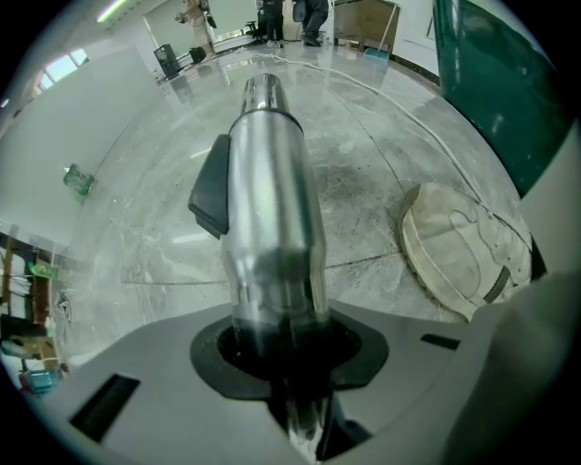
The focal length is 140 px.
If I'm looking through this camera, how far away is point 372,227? It's about 12.2 centimetres away.
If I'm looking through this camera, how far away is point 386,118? It's about 18.4 centimetres away.
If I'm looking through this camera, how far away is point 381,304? It's about 10.0 centimetres away.
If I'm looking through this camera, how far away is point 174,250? It's about 13.1 centimetres away.
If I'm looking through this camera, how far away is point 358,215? It's about 12.8 centimetres away.
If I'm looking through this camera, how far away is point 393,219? It's about 12.3 centimetres away.
